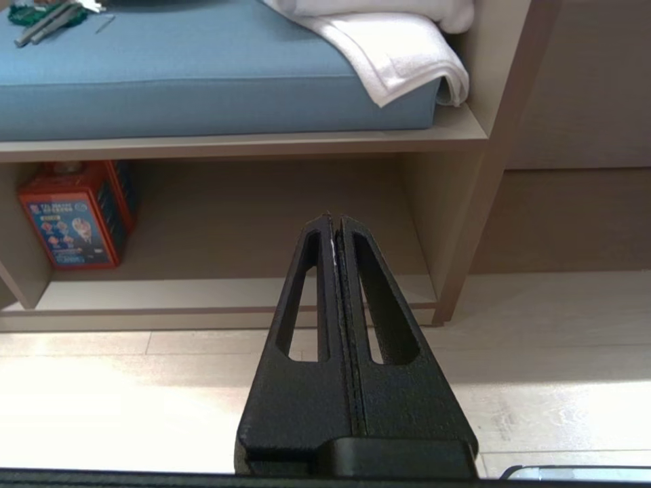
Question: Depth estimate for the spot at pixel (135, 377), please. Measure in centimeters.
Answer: I'd estimate 79.6 cm.

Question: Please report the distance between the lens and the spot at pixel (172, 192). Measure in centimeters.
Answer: About 106.6 cm from the camera.

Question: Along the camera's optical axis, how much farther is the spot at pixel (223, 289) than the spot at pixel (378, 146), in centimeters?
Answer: My estimate is 24.7 cm.

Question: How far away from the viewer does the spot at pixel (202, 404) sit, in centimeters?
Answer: I'd say 76.5 cm.

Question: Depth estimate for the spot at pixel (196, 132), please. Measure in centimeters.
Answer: 60.5 cm.

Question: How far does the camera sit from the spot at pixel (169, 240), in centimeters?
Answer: 95.1 cm.

